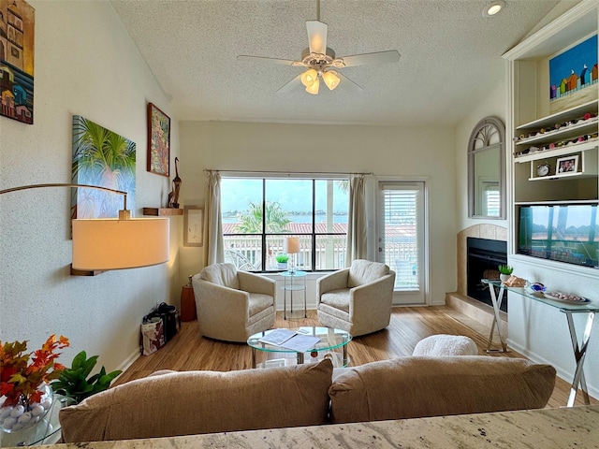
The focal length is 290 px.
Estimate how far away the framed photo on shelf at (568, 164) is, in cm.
258.6
